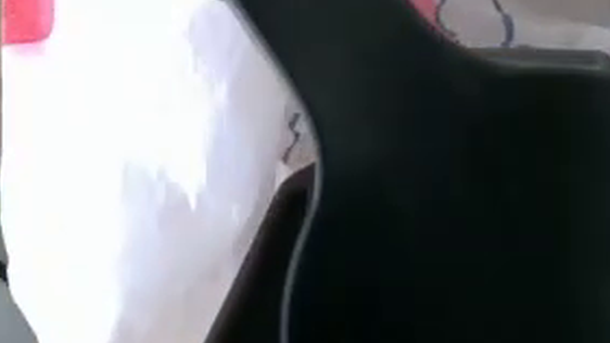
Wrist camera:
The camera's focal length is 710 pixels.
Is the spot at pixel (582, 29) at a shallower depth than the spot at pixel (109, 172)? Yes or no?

no

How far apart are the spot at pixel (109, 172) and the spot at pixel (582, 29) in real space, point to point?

6.4 in

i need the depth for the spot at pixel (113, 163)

3.9 in

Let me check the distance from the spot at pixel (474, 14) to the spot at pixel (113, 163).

5.8 in

